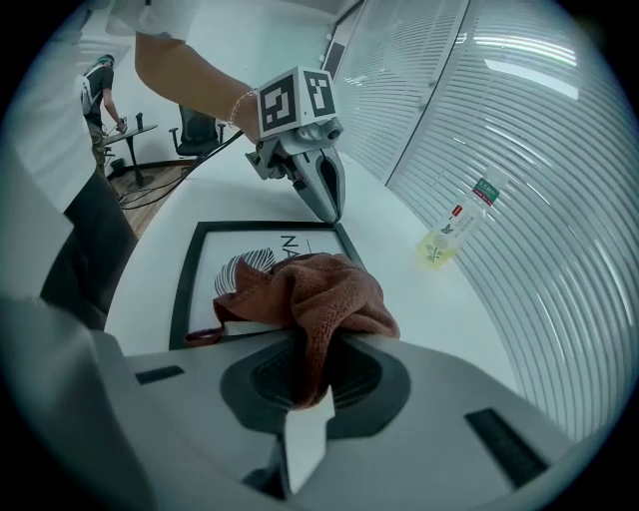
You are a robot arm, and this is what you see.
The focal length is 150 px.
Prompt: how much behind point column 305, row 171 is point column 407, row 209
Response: 261mm

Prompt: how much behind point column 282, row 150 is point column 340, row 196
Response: 66mm

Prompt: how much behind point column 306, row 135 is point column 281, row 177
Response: 78mm

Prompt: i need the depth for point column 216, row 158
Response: 333mm

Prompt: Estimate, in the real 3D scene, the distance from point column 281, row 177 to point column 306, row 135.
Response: 92mm

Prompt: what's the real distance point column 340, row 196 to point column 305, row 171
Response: 71mm

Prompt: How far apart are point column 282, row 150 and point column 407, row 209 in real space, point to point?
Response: 429mm

